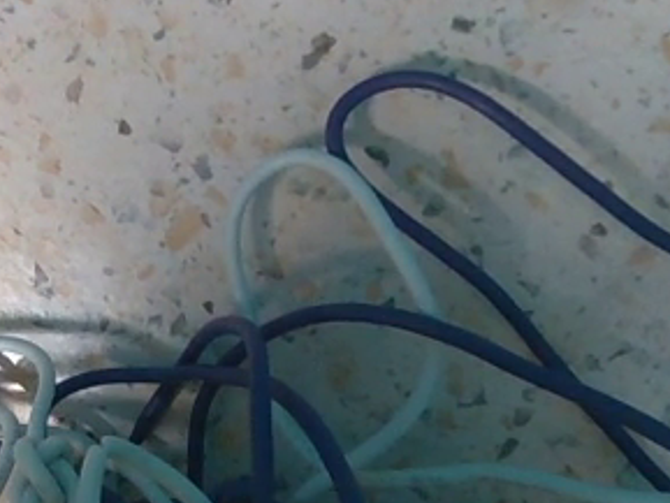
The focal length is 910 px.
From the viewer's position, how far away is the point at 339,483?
0.09m

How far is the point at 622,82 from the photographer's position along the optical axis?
3.81 inches

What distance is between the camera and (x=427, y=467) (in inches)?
4.15

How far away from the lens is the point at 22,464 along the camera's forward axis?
0.10 meters

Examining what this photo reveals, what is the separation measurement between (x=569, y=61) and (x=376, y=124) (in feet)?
0.07

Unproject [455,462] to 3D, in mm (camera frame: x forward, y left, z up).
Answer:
(105, -13, -24)

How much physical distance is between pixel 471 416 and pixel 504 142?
0.100ft

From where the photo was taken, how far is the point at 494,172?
0.10m

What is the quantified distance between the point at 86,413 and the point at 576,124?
65 mm

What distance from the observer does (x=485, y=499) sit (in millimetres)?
106

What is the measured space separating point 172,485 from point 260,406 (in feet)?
0.05

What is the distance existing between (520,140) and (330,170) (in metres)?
0.02

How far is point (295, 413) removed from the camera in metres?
0.10

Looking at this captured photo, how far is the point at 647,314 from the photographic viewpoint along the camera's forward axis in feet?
0.33

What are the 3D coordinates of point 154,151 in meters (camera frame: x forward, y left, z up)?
(0.101, 0.020, 0.011)

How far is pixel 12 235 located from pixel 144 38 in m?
0.03

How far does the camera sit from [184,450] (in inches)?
4.22

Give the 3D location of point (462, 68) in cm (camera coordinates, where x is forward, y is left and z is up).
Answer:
(9.7, -1.3, 1.9)
